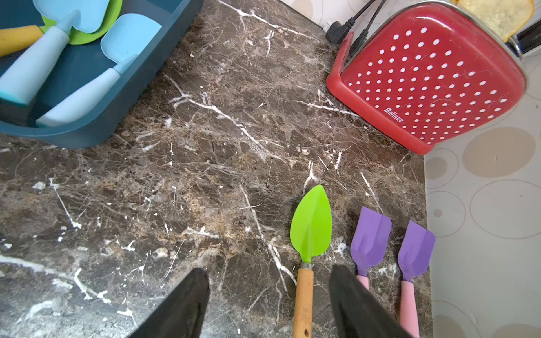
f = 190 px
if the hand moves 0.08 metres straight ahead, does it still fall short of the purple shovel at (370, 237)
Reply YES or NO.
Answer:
YES
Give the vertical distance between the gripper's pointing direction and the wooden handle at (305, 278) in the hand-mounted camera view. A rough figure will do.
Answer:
0.15 metres down
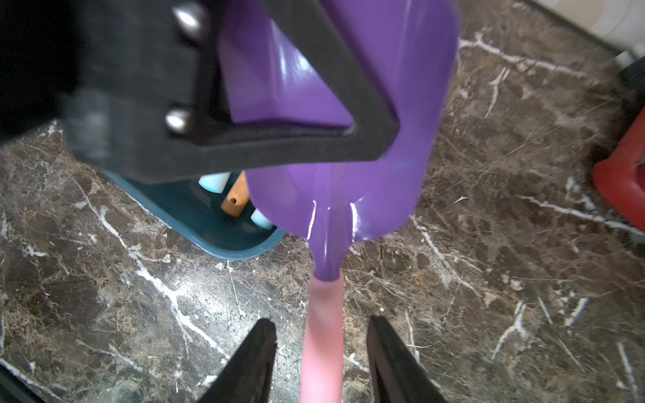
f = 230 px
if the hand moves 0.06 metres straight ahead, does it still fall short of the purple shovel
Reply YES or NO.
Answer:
NO
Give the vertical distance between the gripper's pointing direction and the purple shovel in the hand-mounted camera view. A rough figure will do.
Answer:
0.04 metres up
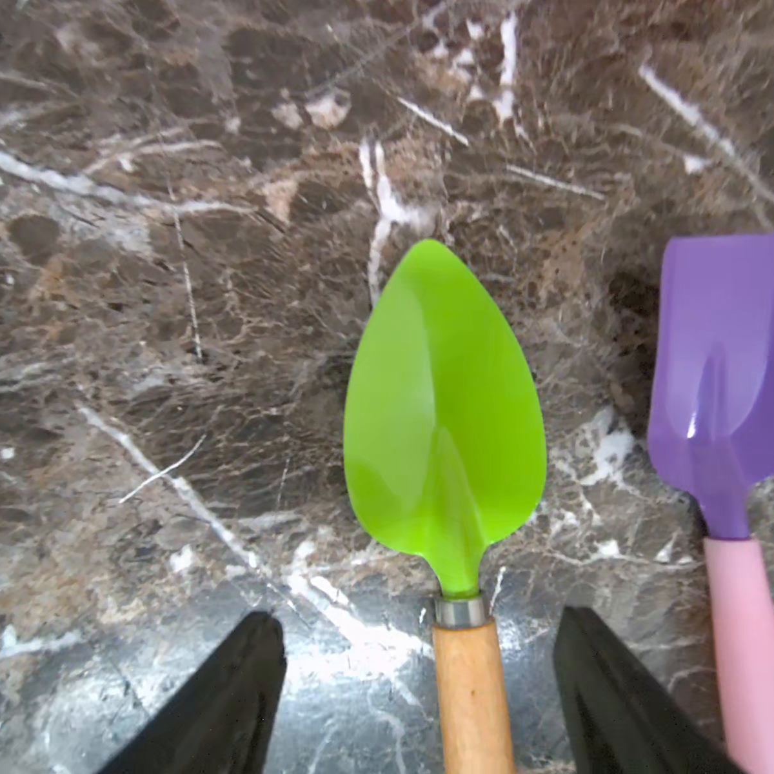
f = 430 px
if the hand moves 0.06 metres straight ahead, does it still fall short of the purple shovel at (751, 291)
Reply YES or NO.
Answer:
YES
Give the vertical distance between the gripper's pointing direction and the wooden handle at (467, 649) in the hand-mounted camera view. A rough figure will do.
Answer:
0.05 metres down
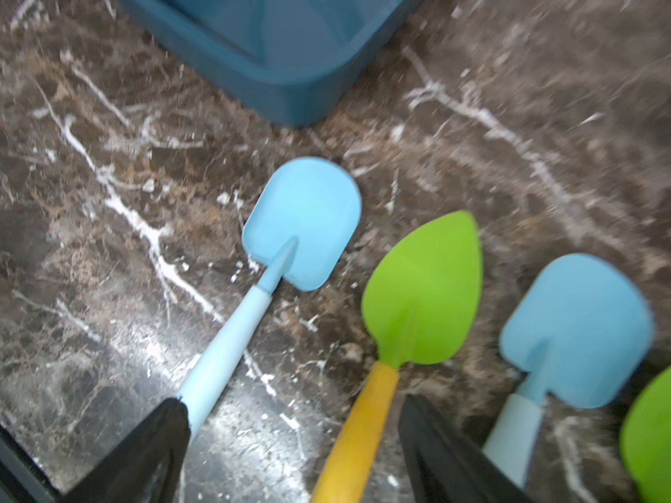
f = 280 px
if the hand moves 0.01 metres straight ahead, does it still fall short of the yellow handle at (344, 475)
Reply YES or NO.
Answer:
YES
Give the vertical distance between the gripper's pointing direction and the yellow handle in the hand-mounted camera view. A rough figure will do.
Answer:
0.09 metres down
